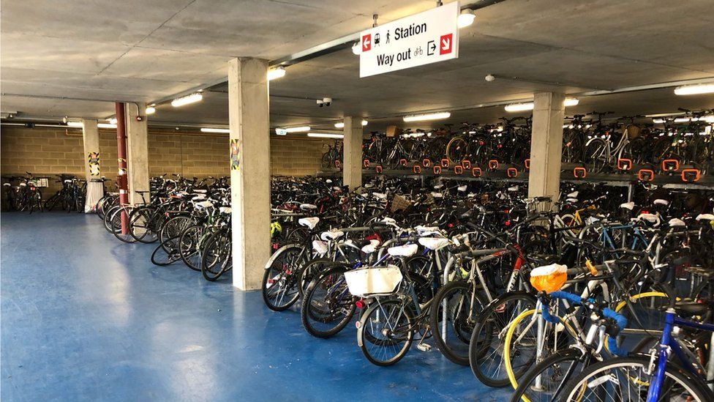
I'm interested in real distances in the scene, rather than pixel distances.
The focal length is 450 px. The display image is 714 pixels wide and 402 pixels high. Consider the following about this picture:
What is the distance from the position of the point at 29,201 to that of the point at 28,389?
1212 centimetres

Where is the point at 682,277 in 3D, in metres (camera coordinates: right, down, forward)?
(3.36, 0.78, 4.68)

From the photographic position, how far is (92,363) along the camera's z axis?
3350 millimetres

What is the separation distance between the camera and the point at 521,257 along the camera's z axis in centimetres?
344

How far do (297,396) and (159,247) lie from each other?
431 cm

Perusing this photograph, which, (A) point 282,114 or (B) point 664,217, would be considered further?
(A) point 282,114

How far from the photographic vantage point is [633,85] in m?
6.47

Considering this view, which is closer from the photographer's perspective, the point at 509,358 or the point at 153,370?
the point at 509,358

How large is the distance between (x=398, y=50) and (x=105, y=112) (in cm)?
1017

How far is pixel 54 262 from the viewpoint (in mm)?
6500

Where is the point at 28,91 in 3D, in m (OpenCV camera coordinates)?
(-5.55, -1.84, 7.64)

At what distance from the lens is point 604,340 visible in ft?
7.10

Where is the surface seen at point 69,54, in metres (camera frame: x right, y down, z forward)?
(-3.10, -1.58, 4.89)

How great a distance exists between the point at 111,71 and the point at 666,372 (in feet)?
21.0

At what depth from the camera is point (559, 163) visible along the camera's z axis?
740 cm

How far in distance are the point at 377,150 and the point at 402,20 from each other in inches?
423

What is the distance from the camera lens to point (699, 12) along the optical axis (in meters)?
3.31

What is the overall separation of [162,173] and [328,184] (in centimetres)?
785

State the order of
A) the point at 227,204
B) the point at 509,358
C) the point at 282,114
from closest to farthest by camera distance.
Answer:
the point at 509,358
the point at 227,204
the point at 282,114

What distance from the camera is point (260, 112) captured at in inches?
201

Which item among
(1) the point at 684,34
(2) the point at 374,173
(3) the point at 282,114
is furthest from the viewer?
(2) the point at 374,173

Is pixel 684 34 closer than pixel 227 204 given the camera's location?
Yes

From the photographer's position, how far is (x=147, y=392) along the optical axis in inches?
116
